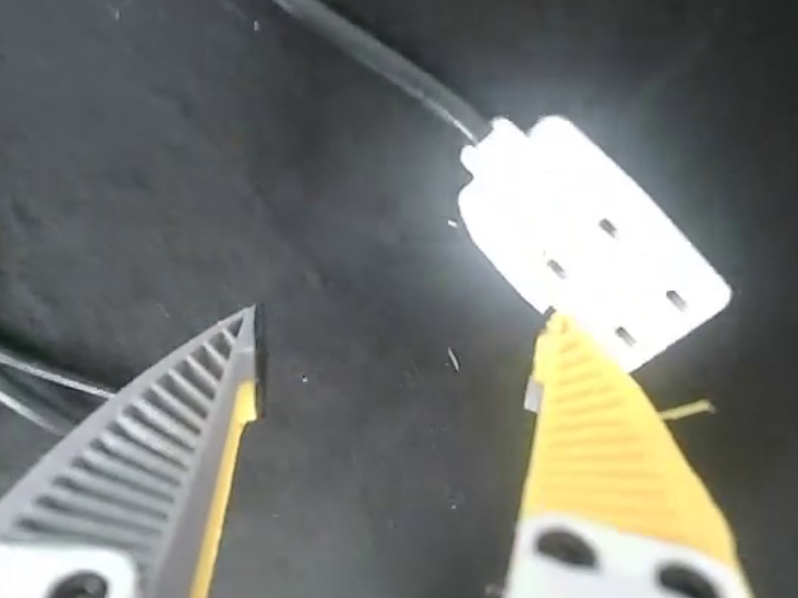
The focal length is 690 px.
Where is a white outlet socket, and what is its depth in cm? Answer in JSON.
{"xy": [594, 242], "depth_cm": 14.2}
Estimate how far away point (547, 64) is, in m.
0.131
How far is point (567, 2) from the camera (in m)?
0.126
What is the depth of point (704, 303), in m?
0.142
